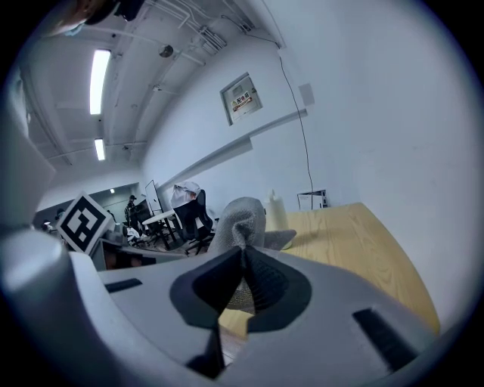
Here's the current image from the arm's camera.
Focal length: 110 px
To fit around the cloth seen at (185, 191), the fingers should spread 0.28 m.
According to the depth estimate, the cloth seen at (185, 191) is 1.39 m from the camera.
